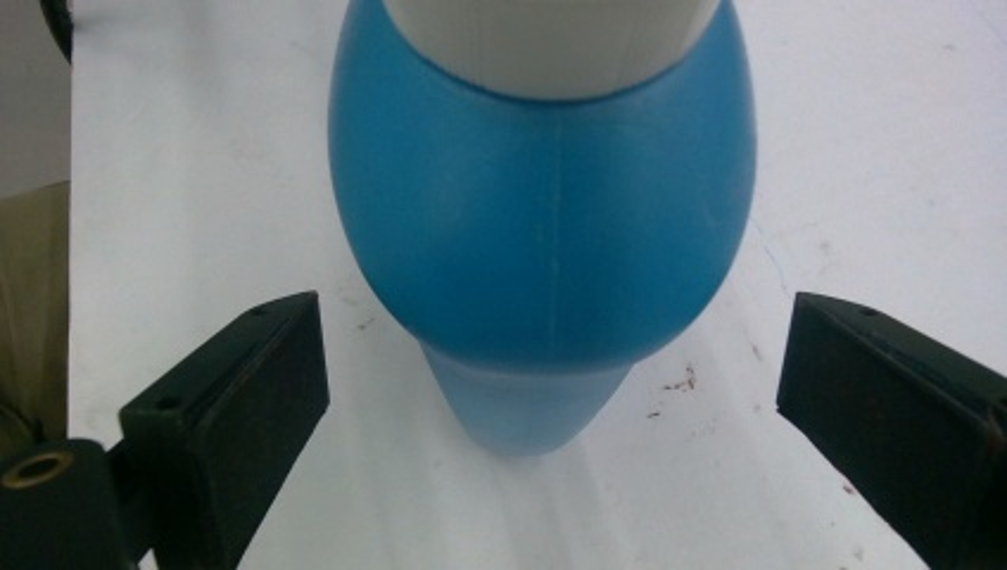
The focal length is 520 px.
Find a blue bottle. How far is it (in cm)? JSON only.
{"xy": [540, 224], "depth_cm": 4.9}
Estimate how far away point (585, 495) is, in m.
0.194
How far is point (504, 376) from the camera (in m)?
0.062
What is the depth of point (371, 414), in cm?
20.5
